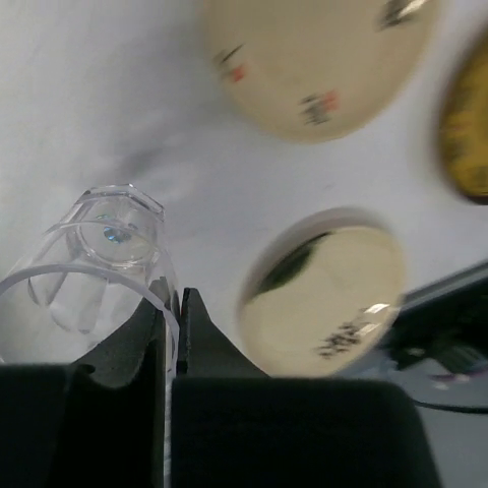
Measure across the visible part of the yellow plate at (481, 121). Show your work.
Physical size ≈ 12.4 cm
Opposite edges: (480, 43), (480, 202)
Size in the image = 202 − 43 = 159 px
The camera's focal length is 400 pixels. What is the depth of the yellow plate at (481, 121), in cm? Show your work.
Distance from the camera = focal length × physical size ÷ size in the image = 400 × 12.4 ÷ 159 = 31.2 cm
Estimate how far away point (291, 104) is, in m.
0.24
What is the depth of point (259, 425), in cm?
3.1
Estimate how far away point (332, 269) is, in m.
0.32
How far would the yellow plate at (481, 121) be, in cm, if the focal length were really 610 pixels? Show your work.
Distance from the camera = focal length × physical size ÷ size in the image = 610 × 12.4 ÷ 159 = 47.6 cm
